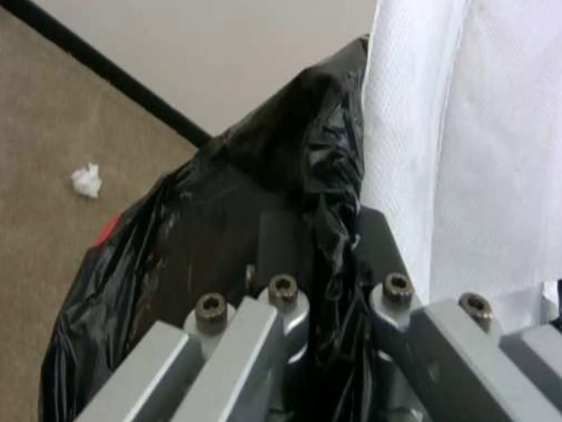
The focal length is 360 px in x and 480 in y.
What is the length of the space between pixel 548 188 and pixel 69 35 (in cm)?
110.4

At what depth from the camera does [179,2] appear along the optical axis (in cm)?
96.8

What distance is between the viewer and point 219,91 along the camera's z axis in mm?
1088

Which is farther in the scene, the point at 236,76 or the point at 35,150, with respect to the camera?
the point at 236,76

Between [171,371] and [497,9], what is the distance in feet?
0.59

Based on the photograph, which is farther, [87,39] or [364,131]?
[87,39]

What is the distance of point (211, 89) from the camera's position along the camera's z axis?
108.3cm

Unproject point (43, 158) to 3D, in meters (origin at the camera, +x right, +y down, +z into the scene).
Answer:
(-0.496, -0.083, 0.745)

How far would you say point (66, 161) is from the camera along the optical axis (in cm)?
77.4

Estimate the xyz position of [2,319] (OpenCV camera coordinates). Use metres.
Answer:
(-0.426, 0.124, 0.549)

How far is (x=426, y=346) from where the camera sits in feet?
0.26

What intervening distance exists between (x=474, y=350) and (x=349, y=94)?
0.235 ft

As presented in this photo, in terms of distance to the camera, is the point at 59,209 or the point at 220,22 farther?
the point at 220,22

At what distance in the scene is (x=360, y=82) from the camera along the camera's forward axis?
122 mm

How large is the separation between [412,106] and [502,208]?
0.08 metres

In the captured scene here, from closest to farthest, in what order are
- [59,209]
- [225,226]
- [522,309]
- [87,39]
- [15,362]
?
[225,226] < [522,309] < [15,362] < [59,209] < [87,39]

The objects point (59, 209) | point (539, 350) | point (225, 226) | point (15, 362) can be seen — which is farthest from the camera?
point (59, 209)

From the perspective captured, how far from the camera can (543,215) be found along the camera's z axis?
0.551ft

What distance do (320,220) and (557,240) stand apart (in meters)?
0.14

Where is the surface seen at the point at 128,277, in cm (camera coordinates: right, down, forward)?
(-5.3, 1.7, 12.4)

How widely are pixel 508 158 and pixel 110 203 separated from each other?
78.1cm

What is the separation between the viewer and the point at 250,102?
3.659 ft

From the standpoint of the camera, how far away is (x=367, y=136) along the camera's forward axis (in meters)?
0.12
